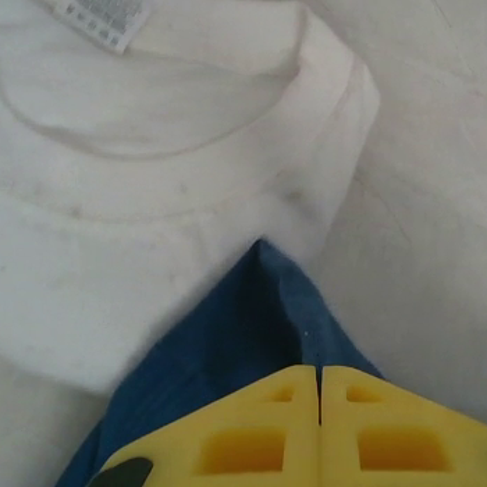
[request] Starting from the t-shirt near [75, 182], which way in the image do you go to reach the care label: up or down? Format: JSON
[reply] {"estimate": "up"}
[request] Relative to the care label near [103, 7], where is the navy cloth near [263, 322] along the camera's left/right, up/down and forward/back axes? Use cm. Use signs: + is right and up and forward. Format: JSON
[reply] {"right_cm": 5.8, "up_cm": -11.9, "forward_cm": 1.4}
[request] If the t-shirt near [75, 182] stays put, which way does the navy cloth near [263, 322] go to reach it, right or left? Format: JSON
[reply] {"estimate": "left"}
